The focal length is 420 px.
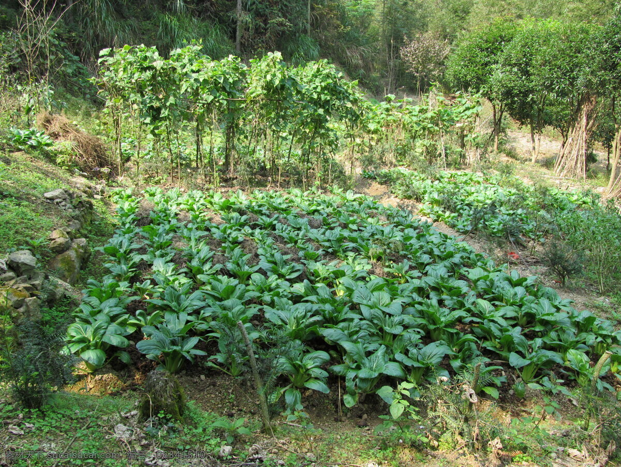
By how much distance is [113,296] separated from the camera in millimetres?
3230

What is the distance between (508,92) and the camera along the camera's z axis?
12.9 meters

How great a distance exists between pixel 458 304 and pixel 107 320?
2788mm

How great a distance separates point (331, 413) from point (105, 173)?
6472 millimetres

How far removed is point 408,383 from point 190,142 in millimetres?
7702

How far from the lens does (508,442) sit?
2.36m

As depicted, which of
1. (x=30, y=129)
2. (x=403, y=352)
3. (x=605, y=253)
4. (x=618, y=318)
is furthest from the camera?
(x=30, y=129)

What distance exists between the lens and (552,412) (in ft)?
9.11

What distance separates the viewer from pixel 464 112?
10789 millimetres

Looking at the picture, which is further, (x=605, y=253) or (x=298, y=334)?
(x=605, y=253)

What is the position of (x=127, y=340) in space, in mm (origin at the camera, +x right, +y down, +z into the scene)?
(-1185, 694, 2744)

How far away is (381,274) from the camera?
4453 millimetres

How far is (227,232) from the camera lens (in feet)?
16.4

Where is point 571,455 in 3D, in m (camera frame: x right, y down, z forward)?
(1.43, 1.22, 2.32)

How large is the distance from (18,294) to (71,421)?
1.12 m

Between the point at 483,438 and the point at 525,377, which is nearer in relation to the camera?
the point at 483,438

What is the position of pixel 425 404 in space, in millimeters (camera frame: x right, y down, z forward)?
(726, 1080, 2689)

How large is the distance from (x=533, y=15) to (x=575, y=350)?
2310cm

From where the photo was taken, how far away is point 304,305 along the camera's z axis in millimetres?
3281

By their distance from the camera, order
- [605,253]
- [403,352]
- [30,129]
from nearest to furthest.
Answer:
1. [403,352]
2. [605,253]
3. [30,129]

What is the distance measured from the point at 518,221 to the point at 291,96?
4.19 m

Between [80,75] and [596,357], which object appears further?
[80,75]

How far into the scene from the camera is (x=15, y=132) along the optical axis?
21.4 ft
